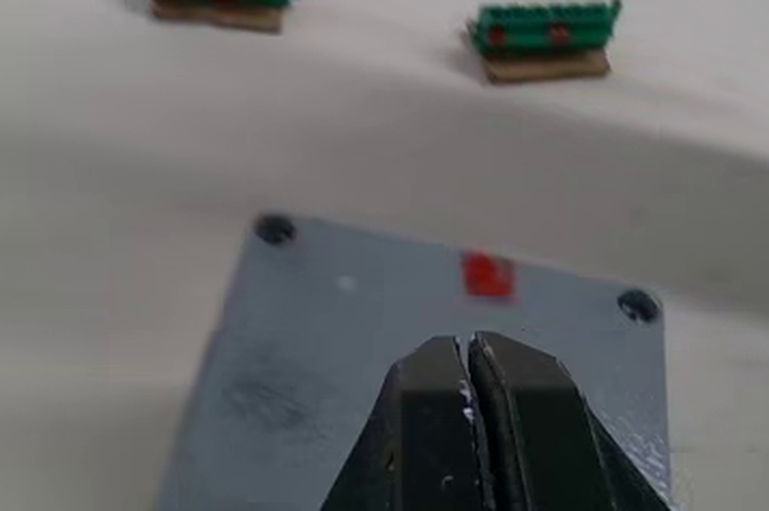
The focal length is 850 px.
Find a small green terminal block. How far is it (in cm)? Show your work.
Position in the image: (553, 39)
Edge pixels: (474, 45), (611, 38)
Size in pixels = √((611 − 474)² + (45 − 38)²) = 137 px
Physical size ≈ 4.4 cm
Distance = focal length × physical size / size in pixels = 850 × 4.4 / 137 = 27.3 cm
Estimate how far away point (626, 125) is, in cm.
25.6
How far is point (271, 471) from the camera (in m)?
0.120
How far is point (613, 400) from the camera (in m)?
0.128
